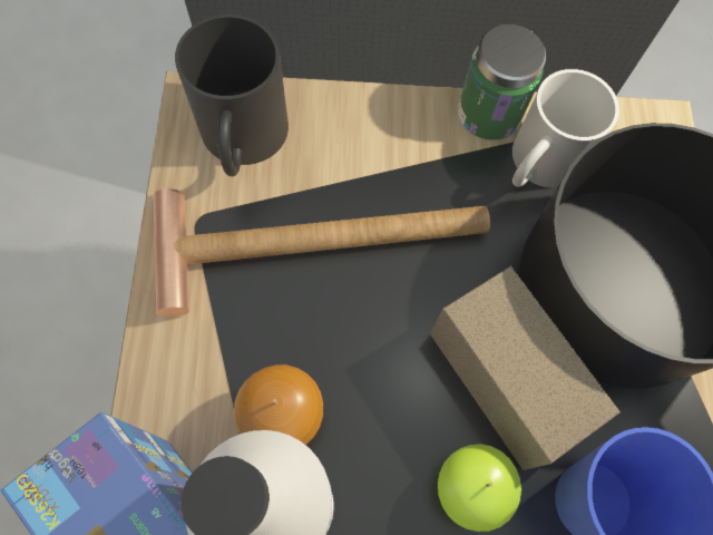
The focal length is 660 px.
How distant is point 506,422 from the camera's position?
20.12 inches

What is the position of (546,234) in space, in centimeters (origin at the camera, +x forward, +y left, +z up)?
(51.1, -15.0, 2.6)

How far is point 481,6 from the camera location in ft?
2.459

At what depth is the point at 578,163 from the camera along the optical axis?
0.524m

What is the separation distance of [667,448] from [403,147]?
35.5cm

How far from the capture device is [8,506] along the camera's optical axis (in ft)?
3.750

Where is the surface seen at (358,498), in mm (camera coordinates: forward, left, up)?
(527, -2, -185)

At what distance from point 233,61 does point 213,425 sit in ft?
1.070

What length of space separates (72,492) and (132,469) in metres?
0.032

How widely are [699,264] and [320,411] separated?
38.0 cm

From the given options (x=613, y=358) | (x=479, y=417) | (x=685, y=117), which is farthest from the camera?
(x=685, y=117)

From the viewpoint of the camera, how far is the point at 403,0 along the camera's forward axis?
2.454ft

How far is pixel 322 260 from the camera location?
0.599 meters

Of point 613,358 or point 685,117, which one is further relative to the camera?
point 685,117

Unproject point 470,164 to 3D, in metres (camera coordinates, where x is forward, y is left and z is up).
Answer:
(0.638, -0.112, 0.101)

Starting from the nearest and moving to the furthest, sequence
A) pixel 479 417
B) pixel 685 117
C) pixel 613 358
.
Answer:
pixel 613 358, pixel 479 417, pixel 685 117

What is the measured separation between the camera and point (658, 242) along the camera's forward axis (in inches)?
23.99

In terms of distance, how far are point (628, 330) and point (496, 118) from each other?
228 millimetres

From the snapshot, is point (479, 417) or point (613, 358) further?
point (479, 417)

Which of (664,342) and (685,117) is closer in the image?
(664,342)

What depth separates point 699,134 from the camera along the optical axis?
52.5 cm

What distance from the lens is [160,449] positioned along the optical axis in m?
0.475

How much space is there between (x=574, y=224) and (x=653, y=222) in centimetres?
7.8
